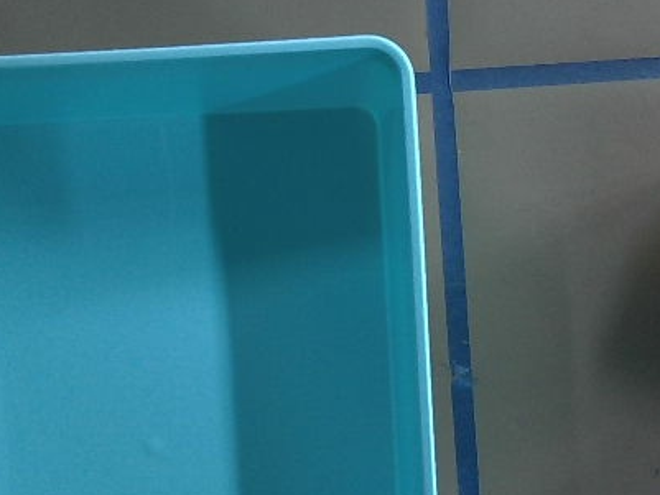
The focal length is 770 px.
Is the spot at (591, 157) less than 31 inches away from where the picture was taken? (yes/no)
yes
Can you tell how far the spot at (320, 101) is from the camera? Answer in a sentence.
I'd say 13.1 inches.
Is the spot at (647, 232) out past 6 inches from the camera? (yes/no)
yes
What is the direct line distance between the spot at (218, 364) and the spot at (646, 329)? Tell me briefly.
About 7.9 inches apart.
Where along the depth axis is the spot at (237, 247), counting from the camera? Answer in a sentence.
It's 14.0 inches away.
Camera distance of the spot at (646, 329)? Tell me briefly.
Looks like 13.8 inches.
